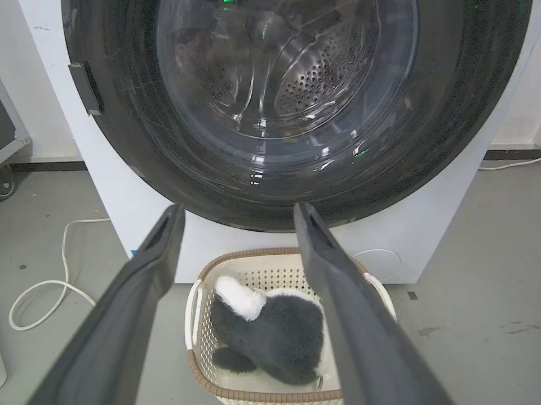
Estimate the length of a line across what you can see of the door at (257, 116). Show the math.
True size ≈ 47.4 cm
Endpoints: (94, 116), (488, 116)
Size in pixels = 488 − 94 = 394 px
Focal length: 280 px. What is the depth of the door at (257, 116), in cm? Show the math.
Depth = focal length × true size / size in pixels = 280 × 47.4 / 394 = 33.7 cm
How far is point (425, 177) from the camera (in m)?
0.36
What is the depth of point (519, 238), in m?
0.70
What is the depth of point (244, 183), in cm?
40.9
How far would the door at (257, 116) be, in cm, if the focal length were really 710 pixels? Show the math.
Depth = focal length × true size / size in pixels = 710 × 47.4 / 394 = 85.4 cm
